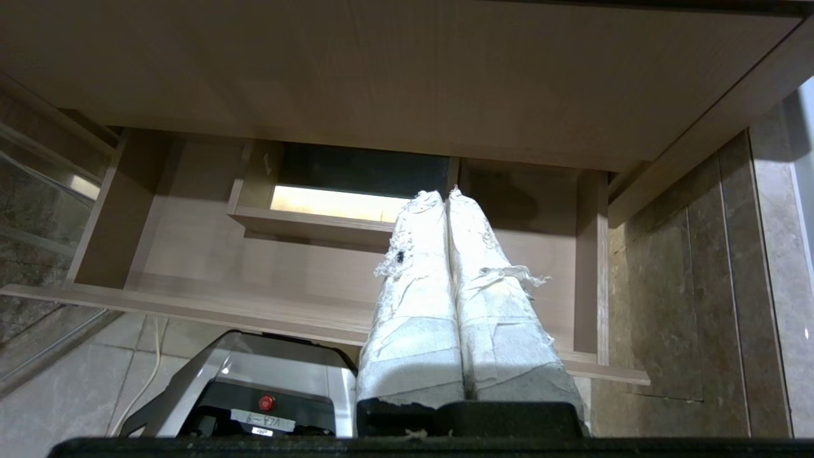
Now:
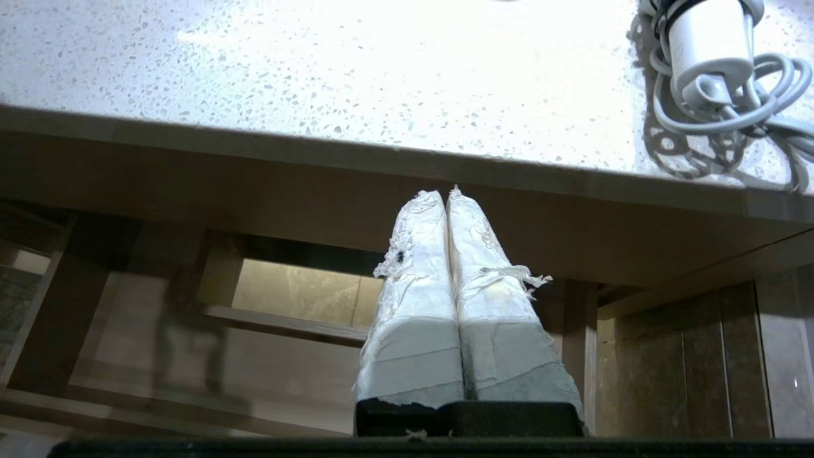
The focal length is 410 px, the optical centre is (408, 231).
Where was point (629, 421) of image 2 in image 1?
[640, 309]
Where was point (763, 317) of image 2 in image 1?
[757, 162]
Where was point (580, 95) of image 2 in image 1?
out of view
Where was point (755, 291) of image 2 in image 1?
[749, 142]
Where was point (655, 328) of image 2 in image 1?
[662, 216]
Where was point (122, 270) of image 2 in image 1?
[165, 194]
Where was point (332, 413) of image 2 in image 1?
[357, 310]
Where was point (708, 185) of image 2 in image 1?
out of view
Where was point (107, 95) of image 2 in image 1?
out of view
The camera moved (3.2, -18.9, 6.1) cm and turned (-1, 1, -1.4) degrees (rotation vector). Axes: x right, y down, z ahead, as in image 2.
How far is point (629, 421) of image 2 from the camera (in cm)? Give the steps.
In image 1: (640, 309)
Lens distortion: small
Without the rotation = (640, 309) rotated by (1, -1, 1.4) degrees = (628, 306)
Parallax in y = 306 - 421 = -115 px
Pixels from centre = 306 - 231 = 75 px
Depth = (focal length * move down - pixels from centre * move ahead) / parallax = (410 * (-18.9) - 75 * 6.1) / (-115) = (-7749 - 457.5) / (-115) = -8206.5 / (-115) = 71.4 cm
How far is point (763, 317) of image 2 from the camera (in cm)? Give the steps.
In image 1: (757, 162)
Lens distortion: small
Without the rotation = (757, 162) rotated by (1, -1, 1.4) degrees = (747, 164)
Parallax in y = 164 - 317 = -153 px
Pixels from centre = 164 - 231 = -67 px
Depth = (focal length * move down - pixels from centre * move ahead) / parallax = (410 * (-18.9) - (-67) * 6.1) / (-153) = (-7749 - (-408.7)) / (-153) = -7340.3 / (-153) = 48.0 cm
